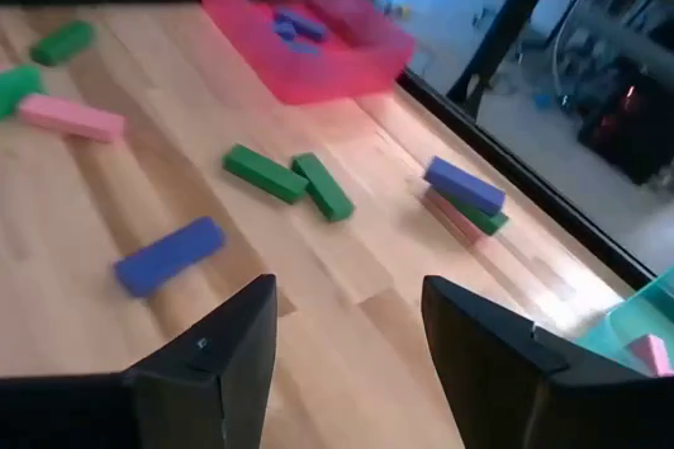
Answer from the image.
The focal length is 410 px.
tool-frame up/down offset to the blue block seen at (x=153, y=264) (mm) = 67 down
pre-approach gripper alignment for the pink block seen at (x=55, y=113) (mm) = 231 to the left, then 20 up
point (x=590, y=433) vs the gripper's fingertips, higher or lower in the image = lower
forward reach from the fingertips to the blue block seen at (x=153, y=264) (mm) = 149
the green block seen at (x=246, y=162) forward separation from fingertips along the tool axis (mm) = 257
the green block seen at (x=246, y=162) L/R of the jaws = left
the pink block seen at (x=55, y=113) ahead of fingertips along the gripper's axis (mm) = 250
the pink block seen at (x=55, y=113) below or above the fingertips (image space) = above
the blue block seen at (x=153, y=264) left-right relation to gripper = left
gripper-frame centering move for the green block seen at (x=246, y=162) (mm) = 77 to the left, then 23 down
